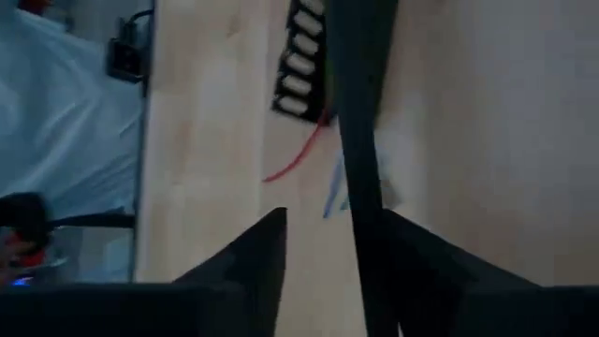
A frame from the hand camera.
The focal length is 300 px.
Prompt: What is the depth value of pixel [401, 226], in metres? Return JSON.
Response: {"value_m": 0.090}

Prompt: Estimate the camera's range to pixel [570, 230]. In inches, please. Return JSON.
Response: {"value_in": 5.1}

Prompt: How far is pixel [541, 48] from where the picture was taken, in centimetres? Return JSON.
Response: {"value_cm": 14.5}

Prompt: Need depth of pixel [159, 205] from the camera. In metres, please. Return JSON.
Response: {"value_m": 0.371}

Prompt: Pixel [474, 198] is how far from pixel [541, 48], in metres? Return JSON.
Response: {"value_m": 0.079}

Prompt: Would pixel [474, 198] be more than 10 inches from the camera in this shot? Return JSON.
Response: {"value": false}

